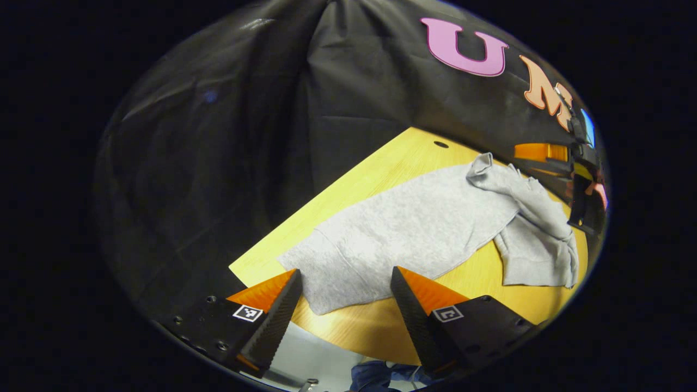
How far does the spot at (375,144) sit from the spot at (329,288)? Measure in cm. Estimated: 62.0 centimetres.
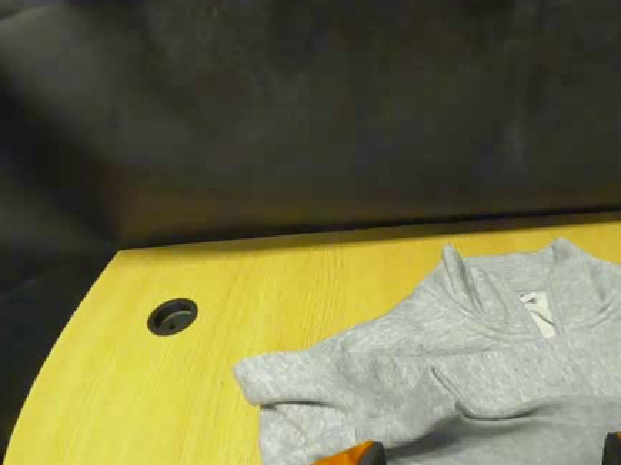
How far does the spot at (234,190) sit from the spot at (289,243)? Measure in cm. Estimated: 8.2 centimetres.
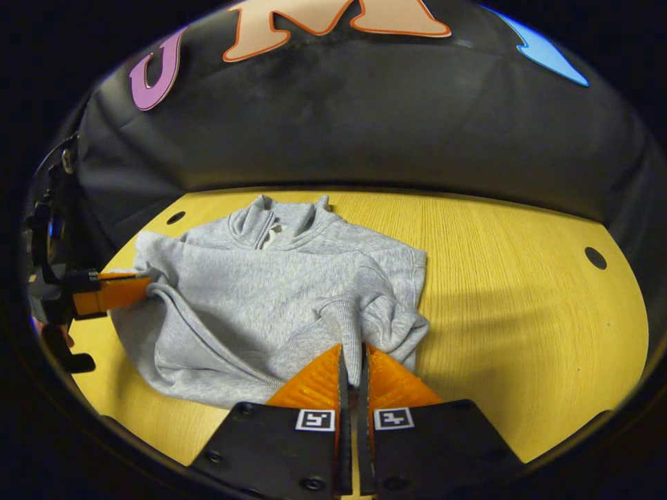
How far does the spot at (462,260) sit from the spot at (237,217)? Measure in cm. Estimated: 31.1 centimetres.
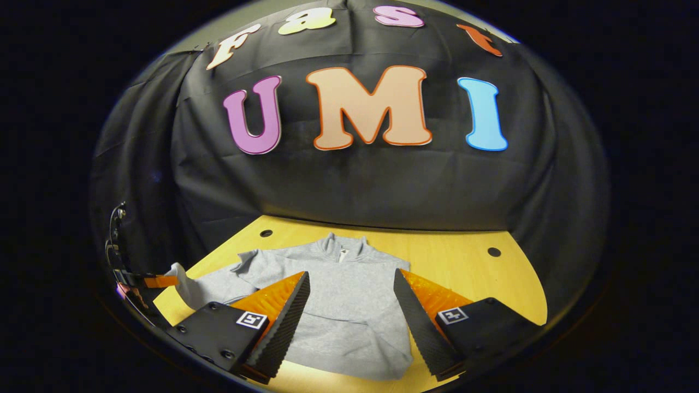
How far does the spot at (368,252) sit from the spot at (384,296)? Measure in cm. Estimated: 17.8 centimetres.
